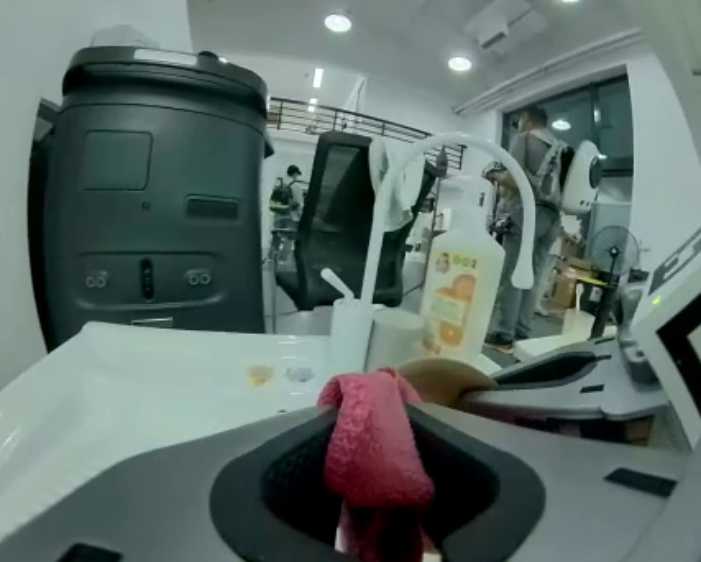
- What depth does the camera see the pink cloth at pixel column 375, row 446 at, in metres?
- 0.080 metres
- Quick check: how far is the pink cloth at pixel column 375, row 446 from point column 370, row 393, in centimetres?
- 2.2 centimetres
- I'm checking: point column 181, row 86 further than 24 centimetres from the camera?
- yes
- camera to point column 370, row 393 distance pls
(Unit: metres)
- 0.097 metres
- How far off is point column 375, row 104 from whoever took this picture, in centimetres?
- 531.5 centimetres
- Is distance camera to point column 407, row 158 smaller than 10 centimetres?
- no
